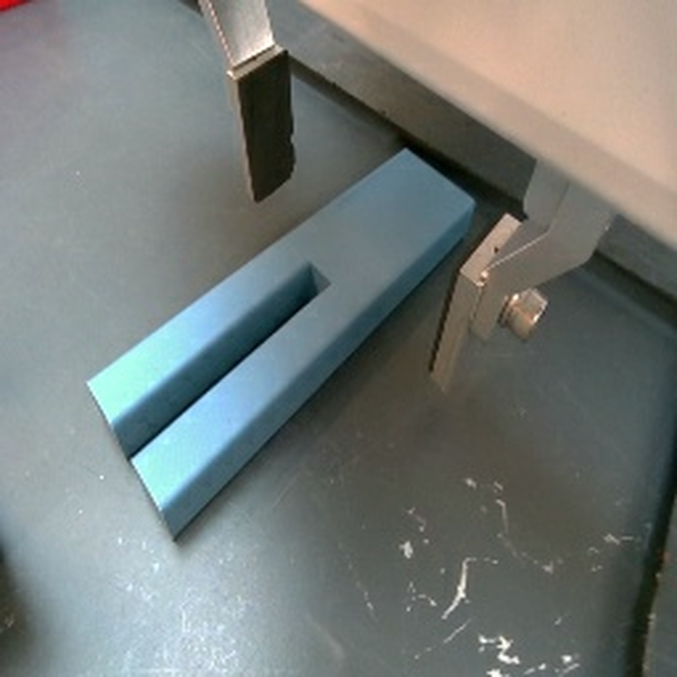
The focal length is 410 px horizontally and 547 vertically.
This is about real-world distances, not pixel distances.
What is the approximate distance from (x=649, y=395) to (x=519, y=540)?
75 millimetres

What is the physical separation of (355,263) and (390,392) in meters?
0.037

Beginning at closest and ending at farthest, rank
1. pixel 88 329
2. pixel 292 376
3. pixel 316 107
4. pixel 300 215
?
1. pixel 292 376
2. pixel 88 329
3. pixel 300 215
4. pixel 316 107

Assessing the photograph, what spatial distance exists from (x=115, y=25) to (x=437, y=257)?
0.239m

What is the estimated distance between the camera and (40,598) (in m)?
0.102

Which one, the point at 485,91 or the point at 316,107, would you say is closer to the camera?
the point at 485,91

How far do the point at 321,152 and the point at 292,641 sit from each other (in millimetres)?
167

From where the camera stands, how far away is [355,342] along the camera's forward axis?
0.142 meters

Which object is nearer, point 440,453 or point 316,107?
point 440,453

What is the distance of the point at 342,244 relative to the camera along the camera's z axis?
0.154 metres

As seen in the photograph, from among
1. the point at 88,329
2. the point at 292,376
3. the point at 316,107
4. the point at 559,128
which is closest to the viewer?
the point at 559,128

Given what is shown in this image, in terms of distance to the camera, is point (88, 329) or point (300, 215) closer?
point (88, 329)

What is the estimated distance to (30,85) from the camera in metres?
0.216

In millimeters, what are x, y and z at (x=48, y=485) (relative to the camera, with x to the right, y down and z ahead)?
(-80, 31, 116)

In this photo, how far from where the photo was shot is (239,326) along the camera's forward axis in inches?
5.20

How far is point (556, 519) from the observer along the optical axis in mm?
124

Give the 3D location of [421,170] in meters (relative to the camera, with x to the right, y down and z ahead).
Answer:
(0.040, -0.056, 0.183)

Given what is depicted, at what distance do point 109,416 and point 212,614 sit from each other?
0.048 metres

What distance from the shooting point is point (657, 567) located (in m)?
0.114

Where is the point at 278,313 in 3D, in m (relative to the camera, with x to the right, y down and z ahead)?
(-0.018, -0.007, 0.144)

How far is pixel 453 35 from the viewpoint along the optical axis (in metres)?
0.071

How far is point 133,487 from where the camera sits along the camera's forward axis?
0.118 meters

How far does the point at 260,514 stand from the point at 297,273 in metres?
0.062
